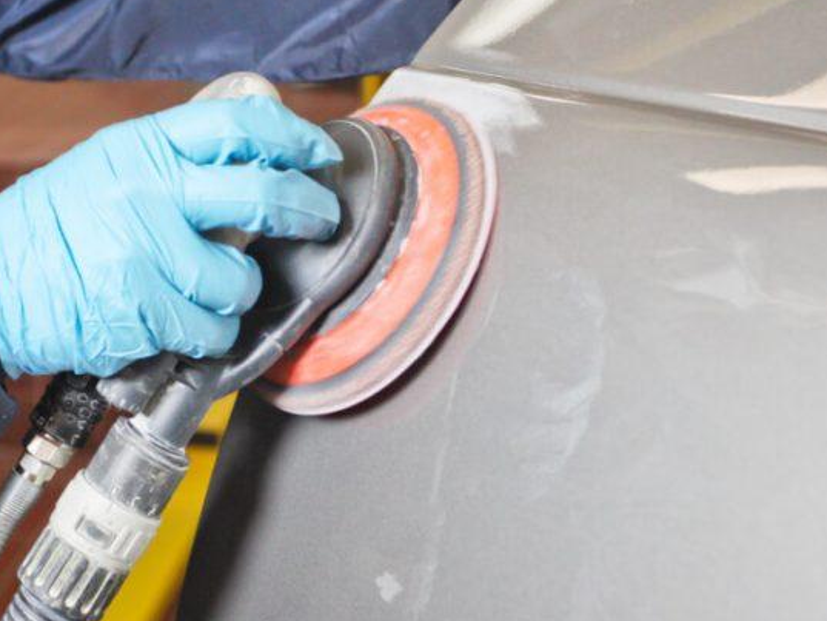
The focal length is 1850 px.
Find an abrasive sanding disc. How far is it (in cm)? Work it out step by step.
Position in the image: (402, 268)
Edges: (324, 413), (472, 127)
Apparent span = √((472 - 324)² + (413 - 127)²) = 322 px
Actual span ≈ 14.1 cm
Depth = focal length × actual span / apparent span = 1850 × 14.1 / 322 = 81.0 cm
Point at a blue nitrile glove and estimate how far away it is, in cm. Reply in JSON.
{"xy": [142, 234], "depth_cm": 83.8}
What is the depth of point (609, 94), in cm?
77.8
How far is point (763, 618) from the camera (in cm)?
67.5
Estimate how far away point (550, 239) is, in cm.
76.1
